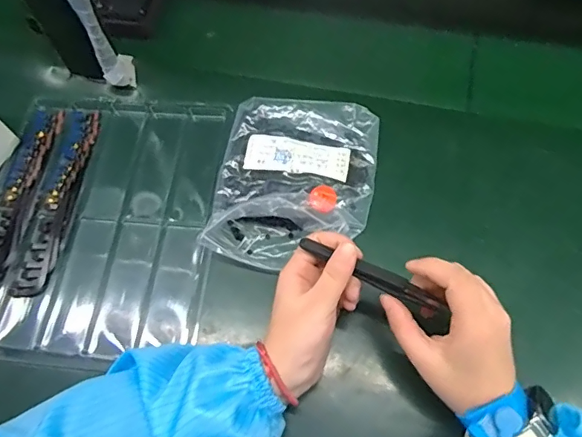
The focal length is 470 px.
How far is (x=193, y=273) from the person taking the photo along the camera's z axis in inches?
16.22

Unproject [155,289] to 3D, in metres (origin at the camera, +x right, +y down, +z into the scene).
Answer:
(-0.119, 0.062, 0.409)

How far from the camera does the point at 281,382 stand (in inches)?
12.67

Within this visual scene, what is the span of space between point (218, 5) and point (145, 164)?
0.248 metres

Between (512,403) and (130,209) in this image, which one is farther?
(130,209)

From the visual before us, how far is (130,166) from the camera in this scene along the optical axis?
464 mm

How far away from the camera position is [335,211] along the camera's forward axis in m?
0.424

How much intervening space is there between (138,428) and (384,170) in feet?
0.976

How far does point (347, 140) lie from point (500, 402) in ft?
0.849

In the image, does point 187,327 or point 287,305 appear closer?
point 287,305

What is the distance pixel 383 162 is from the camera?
0.447 metres

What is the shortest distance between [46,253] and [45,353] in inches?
3.57

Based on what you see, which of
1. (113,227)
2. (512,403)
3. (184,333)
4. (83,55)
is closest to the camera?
(512,403)

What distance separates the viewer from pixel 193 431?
0.947 feet

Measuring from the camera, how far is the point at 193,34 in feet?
1.790

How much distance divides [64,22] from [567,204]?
1.645ft

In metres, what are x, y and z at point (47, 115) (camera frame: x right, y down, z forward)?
(-0.260, -0.109, 0.495)

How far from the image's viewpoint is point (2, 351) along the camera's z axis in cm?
38.6

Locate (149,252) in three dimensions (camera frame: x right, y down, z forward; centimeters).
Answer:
(-12.8, 3.1, 42.1)

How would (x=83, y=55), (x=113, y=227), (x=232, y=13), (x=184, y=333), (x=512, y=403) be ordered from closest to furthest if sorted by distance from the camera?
(x=512, y=403) < (x=184, y=333) < (x=113, y=227) < (x=83, y=55) < (x=232, y=13)

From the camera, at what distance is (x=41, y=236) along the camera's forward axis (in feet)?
1.416

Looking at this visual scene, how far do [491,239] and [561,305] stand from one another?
0.252 ft

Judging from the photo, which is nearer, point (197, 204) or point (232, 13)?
point (197, 204)
